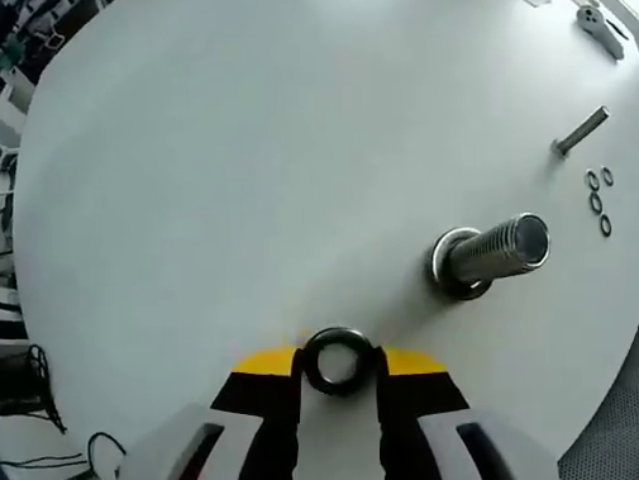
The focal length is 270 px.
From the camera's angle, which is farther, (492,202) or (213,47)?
(213,47)

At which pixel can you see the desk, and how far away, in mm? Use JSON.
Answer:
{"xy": [242, 151], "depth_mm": 155}

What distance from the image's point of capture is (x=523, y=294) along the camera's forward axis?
0.122 meters

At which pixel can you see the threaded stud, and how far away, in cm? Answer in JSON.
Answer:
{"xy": [491, 255], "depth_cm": 8.2}

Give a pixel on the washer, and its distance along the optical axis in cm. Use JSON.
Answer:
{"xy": [337, 361], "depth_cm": 12.4}

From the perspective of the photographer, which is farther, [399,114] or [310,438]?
[399,114]

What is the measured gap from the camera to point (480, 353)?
0.118 meters

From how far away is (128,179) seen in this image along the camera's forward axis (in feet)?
0.527

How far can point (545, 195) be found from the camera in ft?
0.435

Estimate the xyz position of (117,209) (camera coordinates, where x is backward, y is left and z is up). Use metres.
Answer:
(-0.156, 0.151, 0.021)

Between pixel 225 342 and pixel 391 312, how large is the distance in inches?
3.51

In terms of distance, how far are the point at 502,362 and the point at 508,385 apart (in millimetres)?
17

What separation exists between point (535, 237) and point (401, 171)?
90mm

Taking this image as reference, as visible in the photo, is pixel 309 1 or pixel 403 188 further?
pixel 309 1

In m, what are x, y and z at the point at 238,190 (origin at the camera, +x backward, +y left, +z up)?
(-0.149, 0.047, 0.028)

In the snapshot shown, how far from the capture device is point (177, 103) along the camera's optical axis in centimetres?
17.1

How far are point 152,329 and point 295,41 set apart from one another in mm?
237

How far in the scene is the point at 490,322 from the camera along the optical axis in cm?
12.2

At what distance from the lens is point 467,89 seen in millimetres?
154

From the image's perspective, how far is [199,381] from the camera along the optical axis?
128 mm
